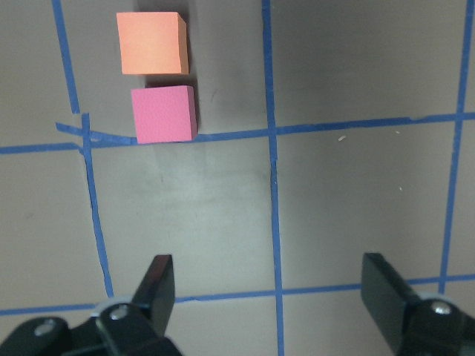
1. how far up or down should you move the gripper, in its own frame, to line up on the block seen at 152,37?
13.9 centimetres up
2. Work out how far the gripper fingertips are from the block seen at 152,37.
29.4 centimetres
